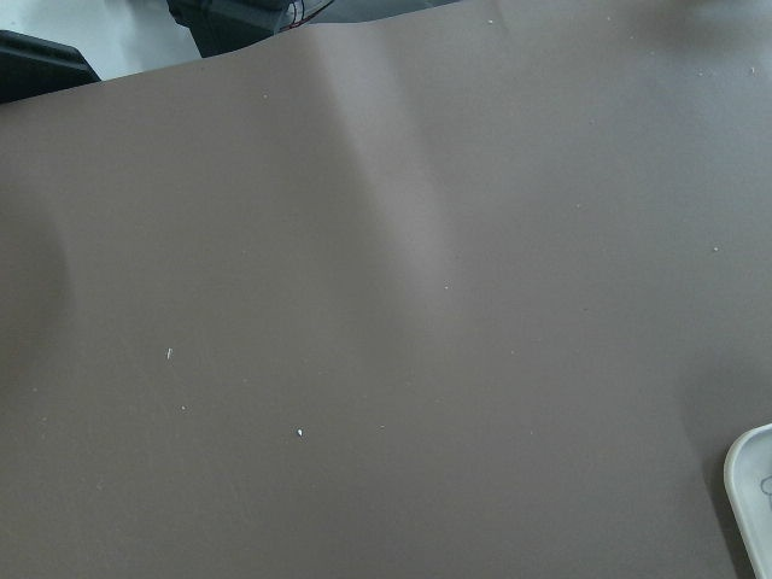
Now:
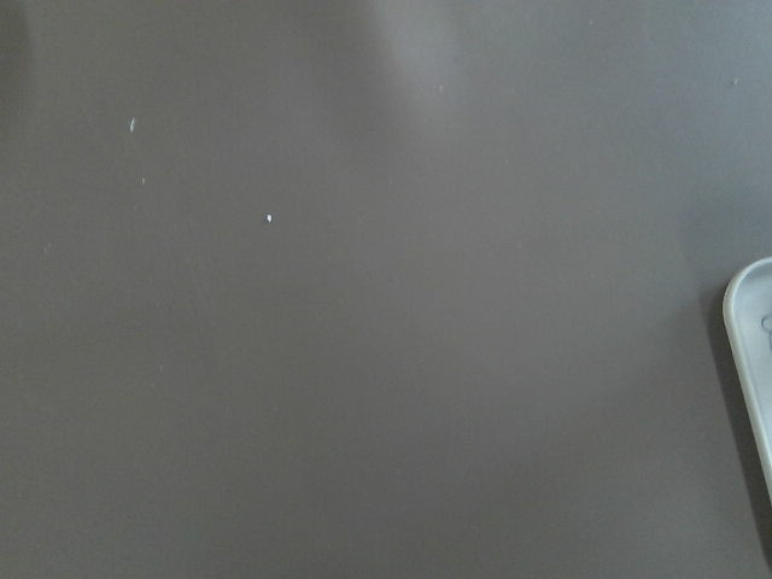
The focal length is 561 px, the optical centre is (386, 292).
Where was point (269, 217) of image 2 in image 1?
[300, 431]
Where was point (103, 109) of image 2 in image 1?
[141, 342]
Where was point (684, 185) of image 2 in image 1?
[678, 359]
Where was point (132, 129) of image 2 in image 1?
[169, 359]
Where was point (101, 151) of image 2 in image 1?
[143, 383]
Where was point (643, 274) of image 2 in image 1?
[648, 450]
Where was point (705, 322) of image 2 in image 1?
[708, 490]
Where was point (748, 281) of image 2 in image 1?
[746, 448]
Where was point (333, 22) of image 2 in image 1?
[344, 237]
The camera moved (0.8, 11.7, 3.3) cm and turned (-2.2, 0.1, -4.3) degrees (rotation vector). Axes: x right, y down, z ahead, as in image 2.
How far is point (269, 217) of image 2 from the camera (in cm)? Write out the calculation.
Same point in image 1: (300, 431)
Lens distortion: small
With the camera's turn undone = (300, 431) rotated by (2.2, -0.1, 4.3) degrees = (290, 402)
Disparity in y = 402 - 217 = 185 px
Pixels from centre = 402 - 292 = 110 px
Depth = (focal length · move down - pixels from centre · move ahead) / disparity = (561 · 11.7 - 110 · 3.3) / 185 = (6563.7 - 363) / 185 = 6200.7 / 185 = 33.5 cm
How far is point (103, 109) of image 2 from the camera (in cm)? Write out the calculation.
Same point in image 1: (141, 342)
Lens distortion: small
With the camera's turn undone = (141, 342) rotated by (2.2, -0.1, 4.3) degrees = (138, 302)
Disparity in y = 302 - 109 = 193 px
Pixels from centre = 302 - 292 = 10 px
Depth = (focal length · move down - pixels from centre · move ahead) / disparity = (561 · 11.7 - 10 · 3.3) / 193 = (6563.7 - 33) / 193 = 6530.7 / 193 = 33.8 cm
